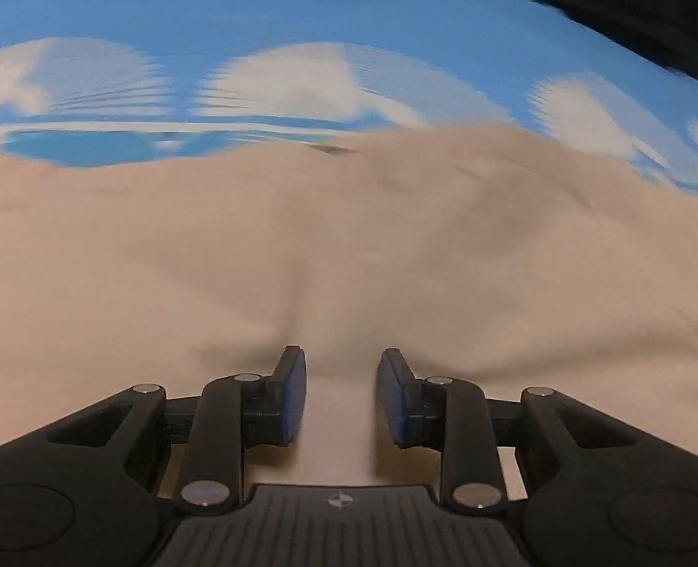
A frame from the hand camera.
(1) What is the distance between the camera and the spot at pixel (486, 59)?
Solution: Depth: 46.8cm.
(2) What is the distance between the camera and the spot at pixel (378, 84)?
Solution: Depth: 38.2cm.
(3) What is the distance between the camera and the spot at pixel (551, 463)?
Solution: Depth: 7.0cm.
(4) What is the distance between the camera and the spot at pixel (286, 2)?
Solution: Depth: 47.7cm.
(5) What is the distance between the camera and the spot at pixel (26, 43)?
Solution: Depth: 34.6cm.
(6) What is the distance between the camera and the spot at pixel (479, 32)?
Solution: Depth: 52.0cm.
